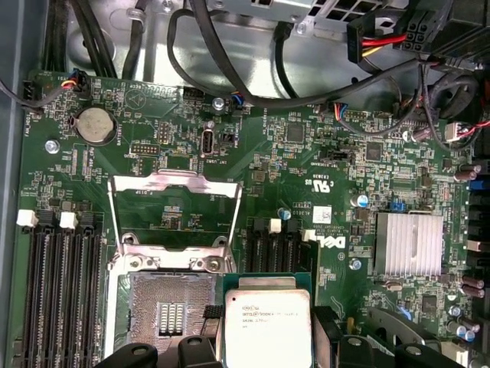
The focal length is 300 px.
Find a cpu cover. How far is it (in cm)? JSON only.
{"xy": [177, 181], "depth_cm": 18.5}
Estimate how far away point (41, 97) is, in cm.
17.3
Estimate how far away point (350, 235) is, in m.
0.207
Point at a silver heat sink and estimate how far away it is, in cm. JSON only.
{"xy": [408, 244], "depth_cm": 20.2}
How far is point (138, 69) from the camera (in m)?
0.198
